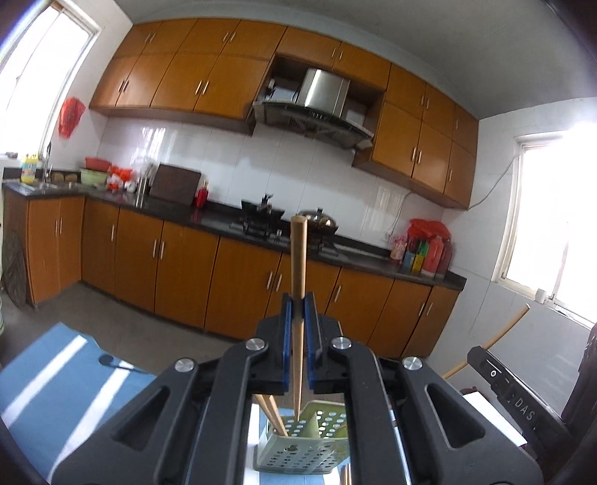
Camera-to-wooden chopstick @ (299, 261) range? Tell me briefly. It's about 0.3 feet away.
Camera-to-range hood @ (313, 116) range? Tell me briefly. It's about 4.4 feet away.
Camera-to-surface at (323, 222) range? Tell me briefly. It's about 5.1 feet away.
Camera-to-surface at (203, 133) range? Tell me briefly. It's about 5.6 feet away.
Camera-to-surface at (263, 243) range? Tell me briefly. It's about 4.4 feet away.
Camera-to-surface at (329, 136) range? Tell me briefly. It's about 5.4 feet away.
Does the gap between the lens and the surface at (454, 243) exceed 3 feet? yep
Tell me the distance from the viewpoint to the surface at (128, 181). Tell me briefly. Approximately 5.2 feet.
